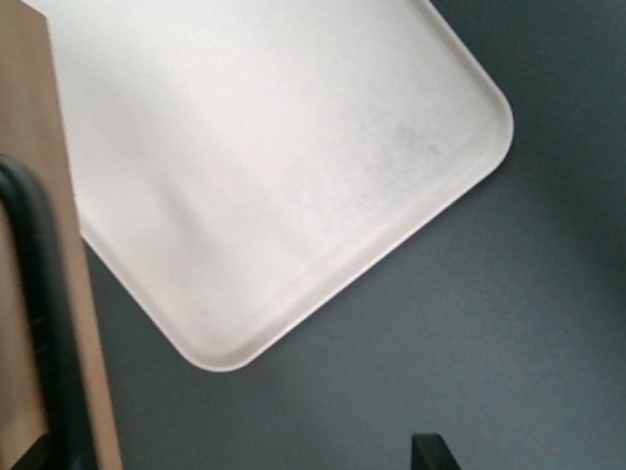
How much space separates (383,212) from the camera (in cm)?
38.9

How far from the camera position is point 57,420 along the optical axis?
12.4cm

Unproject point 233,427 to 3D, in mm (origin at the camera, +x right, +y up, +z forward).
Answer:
(-58, -139, 407)

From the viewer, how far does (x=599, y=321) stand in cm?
39.7

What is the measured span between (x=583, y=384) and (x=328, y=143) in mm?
239

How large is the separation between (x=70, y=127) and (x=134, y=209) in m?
0.070

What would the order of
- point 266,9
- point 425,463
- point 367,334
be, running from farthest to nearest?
point 367,334 → point 266,9 → point 425,463

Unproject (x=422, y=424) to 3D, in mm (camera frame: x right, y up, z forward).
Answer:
(76, -133, 406)

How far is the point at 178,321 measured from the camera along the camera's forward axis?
1.300ft

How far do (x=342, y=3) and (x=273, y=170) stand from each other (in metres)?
0.116

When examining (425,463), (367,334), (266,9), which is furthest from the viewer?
(367,334)

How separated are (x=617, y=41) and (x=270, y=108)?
223 millimetres

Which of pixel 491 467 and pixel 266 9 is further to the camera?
pixel 491 467

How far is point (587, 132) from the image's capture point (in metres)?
0.383

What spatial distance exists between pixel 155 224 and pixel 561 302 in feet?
0.917

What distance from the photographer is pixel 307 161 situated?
1.265 ft

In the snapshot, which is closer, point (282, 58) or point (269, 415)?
point (282, 58)

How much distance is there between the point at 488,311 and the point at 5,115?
1.052ft

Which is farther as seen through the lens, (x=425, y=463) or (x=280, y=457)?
(x=280, y=457)

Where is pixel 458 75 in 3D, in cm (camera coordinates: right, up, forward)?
(9.3, 10.2, 37.8)

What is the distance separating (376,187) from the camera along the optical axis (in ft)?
1.271

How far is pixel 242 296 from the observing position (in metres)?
0.395

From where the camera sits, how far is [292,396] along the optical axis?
1.327 feet
